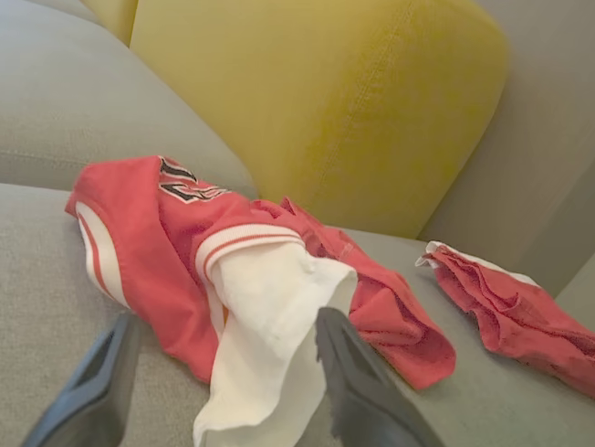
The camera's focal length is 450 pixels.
the spot at pixel x=309, y=81 vs the garment at x=244, y=284 depth delta - 50.6 cm.
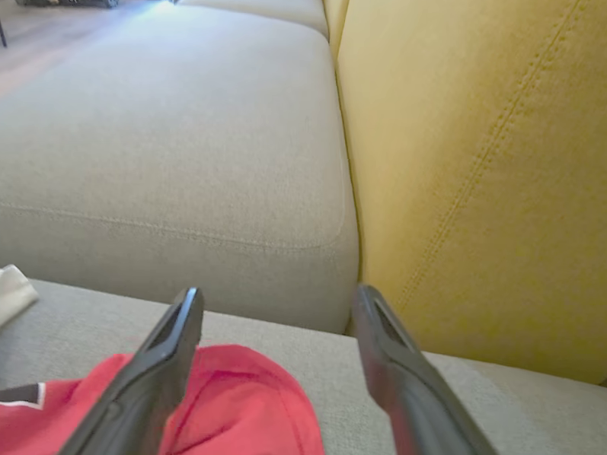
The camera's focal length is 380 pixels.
the spot at pixel x=330, y=2 vs the spot at pixel x=289, y=351 depth delta - 140.4 cm.
